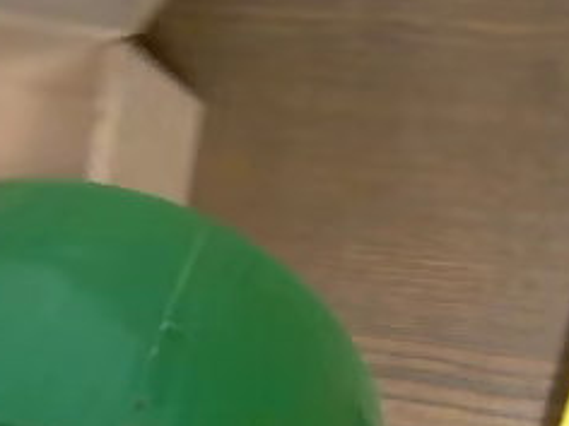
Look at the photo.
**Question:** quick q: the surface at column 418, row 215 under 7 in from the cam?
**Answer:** no

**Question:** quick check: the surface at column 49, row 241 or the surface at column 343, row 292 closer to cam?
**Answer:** The surface at column 49, row 241 is closer to the camera.

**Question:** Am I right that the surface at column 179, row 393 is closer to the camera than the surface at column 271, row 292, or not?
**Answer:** yes

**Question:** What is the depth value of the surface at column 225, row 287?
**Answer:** Roughly 3.5 in from the viewpoint.

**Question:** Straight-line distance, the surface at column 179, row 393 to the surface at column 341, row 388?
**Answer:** Estimated: 1.0 in.

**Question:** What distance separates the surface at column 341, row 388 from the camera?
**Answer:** 3.5 in or so.

